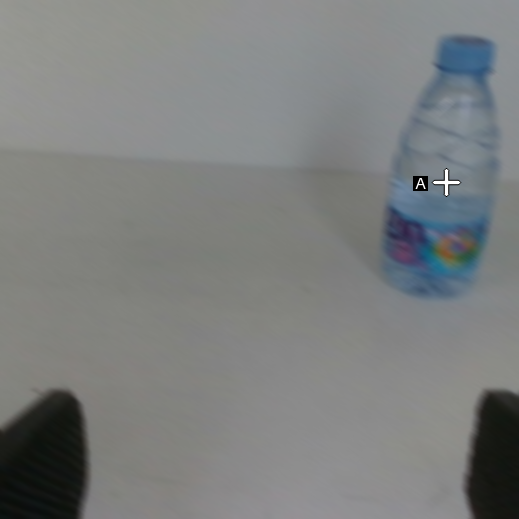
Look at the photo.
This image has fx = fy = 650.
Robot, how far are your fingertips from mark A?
around 30.5 centimetres
